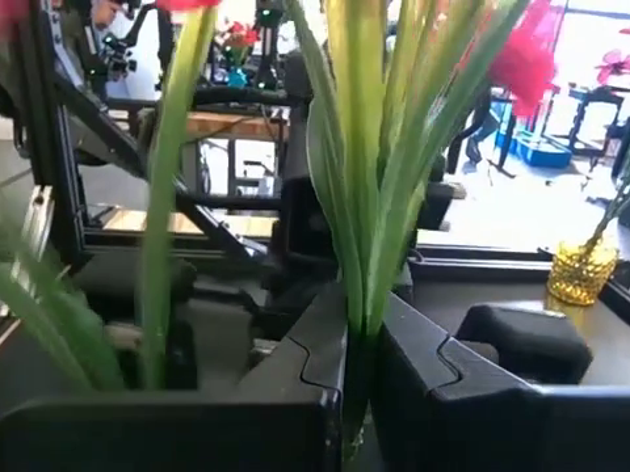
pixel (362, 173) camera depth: 3.5in
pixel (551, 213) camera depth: 124.0in
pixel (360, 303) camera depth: 3.7in
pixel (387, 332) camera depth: 3.1in
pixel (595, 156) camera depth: 167.8in
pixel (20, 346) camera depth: 15.9in
